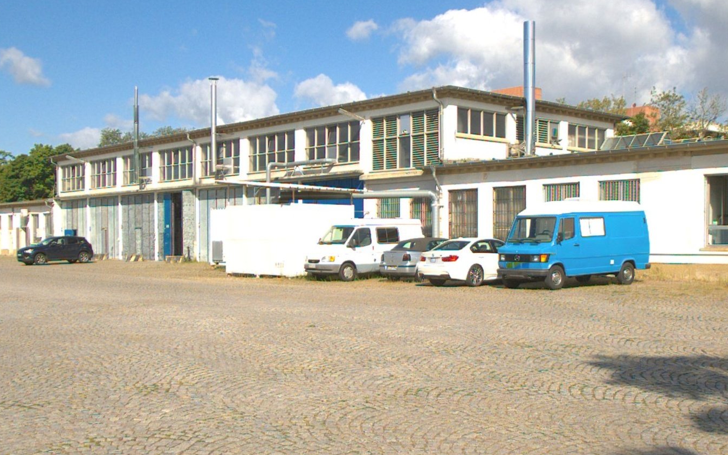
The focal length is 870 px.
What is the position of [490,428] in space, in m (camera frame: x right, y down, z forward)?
(1.09, 1.65, 7.41)

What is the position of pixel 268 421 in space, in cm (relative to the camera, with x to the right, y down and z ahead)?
(-83, 160, 750)

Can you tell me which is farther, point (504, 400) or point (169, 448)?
point (504, 400)

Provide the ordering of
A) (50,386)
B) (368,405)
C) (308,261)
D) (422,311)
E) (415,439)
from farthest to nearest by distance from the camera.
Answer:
(308,261), (422,311), (50,386), (368,405), (415,439)

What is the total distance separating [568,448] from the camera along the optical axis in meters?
6.71

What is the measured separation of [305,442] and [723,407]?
14.0 feet

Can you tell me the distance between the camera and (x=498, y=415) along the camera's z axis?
7.93 m

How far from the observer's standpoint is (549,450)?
21.9ft

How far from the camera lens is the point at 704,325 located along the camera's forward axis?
15169 mm

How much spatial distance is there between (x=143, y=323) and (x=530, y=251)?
12530mm

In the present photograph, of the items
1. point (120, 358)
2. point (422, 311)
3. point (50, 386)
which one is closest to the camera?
point (50, 386)

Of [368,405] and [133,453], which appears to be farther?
[368,405]

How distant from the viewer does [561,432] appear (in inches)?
285

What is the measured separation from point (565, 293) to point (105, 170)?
44.9 metres

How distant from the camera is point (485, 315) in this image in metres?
16.3

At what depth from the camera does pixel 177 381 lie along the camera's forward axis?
30.0 feet

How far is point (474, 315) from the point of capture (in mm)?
16388

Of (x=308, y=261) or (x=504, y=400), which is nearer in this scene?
(x=504, y=400)

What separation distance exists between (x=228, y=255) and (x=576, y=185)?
550 inches

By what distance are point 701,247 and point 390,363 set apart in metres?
19.9

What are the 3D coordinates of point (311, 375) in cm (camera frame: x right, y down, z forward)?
(-59, 160, 983)

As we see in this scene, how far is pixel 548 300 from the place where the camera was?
1996 cm

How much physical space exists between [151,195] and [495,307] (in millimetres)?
41694
